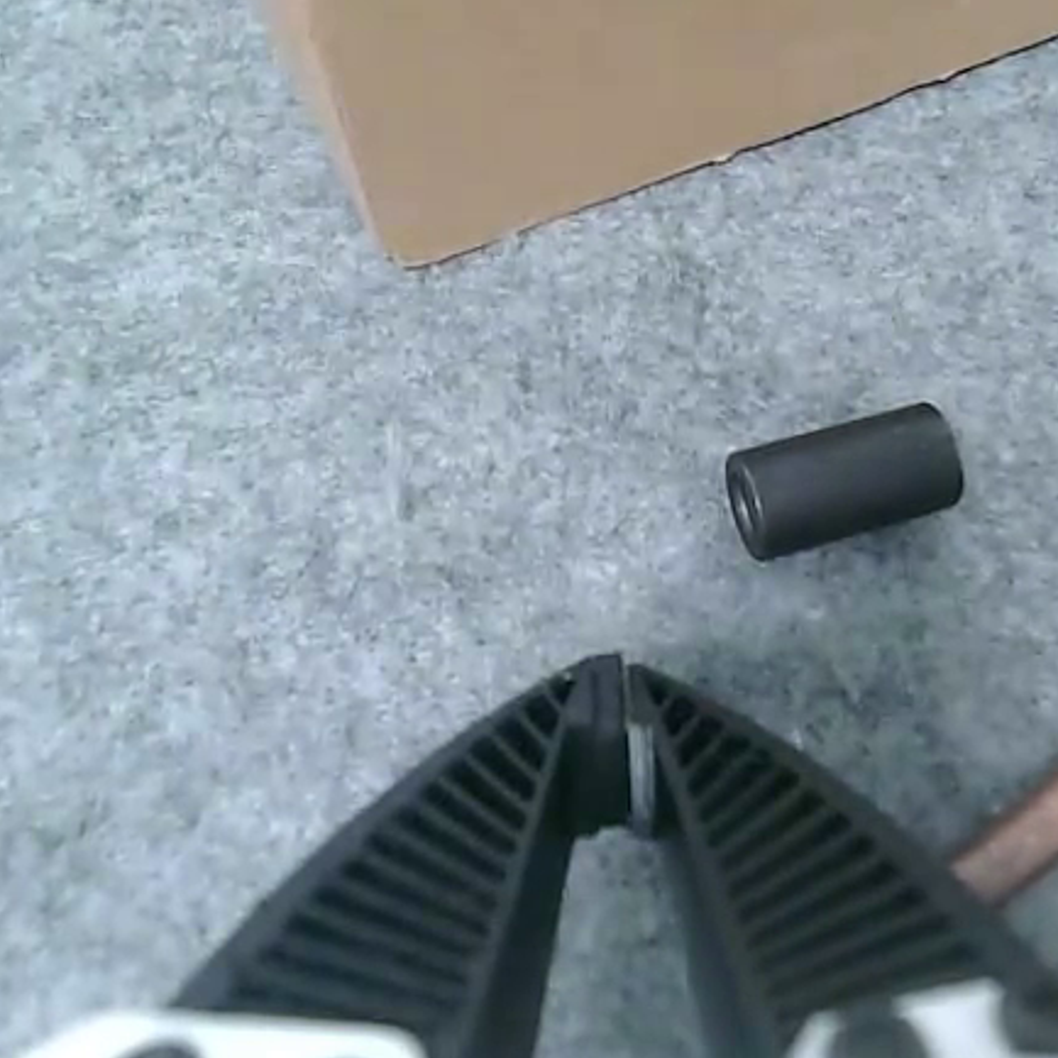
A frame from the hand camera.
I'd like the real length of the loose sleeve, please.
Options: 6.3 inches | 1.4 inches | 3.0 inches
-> 1.4 inches
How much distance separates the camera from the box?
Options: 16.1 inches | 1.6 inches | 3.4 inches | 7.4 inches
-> 7.4 inches
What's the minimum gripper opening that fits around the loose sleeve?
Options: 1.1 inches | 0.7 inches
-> 0.7 inches
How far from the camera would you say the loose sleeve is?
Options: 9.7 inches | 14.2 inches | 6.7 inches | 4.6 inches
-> 6.7 inches
